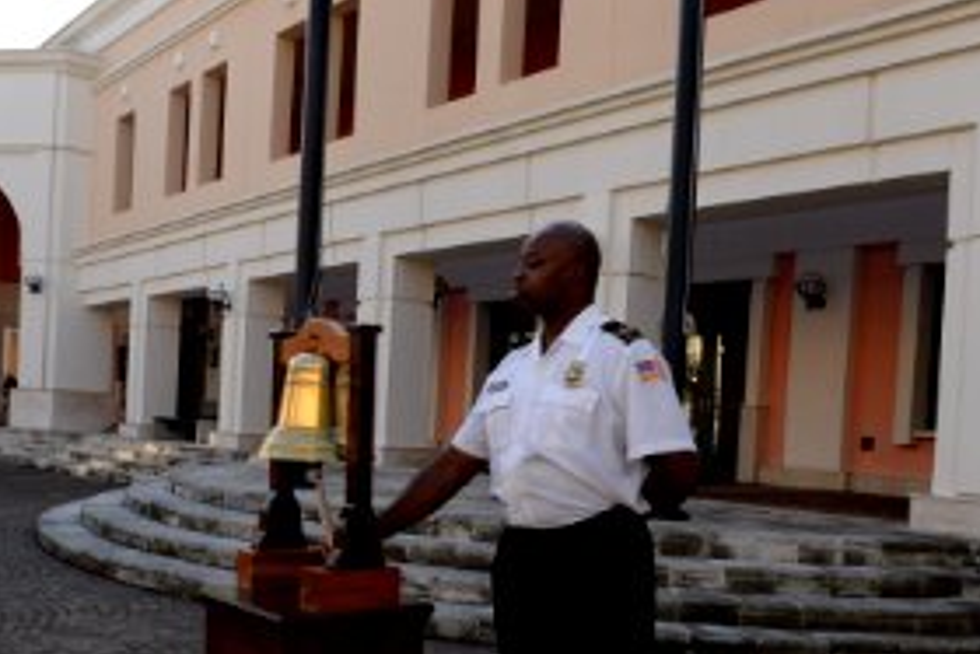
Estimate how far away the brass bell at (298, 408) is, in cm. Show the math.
Edges: (300, 353), (300, 464)
Physical size ≈ 32.6 cm
Apparent size = 464 - 353 = 111 px
Focal length ≈ 1320 px
Depth = focal length × physical size / apparent size = 1320 × 32.6 / 111 = 387.7 cm
